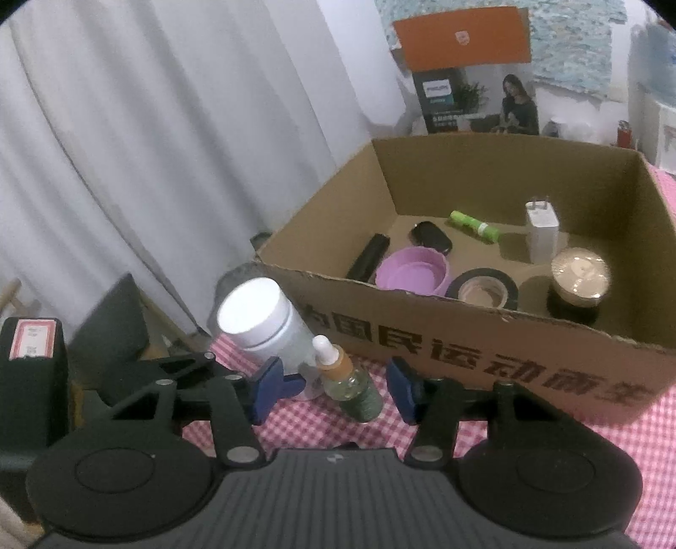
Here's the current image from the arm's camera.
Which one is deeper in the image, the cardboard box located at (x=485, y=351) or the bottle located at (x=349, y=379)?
The bottle.

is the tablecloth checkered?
yes, it is

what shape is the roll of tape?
a round ring

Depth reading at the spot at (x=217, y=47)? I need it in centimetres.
88.9 centimeters.

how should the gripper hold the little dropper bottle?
gently around its body, keeping it upright

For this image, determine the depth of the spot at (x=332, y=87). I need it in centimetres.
121.9 centimeters.

